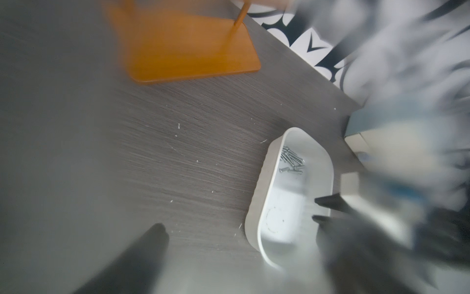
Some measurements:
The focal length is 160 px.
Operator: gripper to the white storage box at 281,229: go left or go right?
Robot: Right
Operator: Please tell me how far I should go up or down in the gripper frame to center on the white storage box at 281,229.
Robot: 216 millimetres down
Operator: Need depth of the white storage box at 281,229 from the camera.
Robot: 343 millimetres
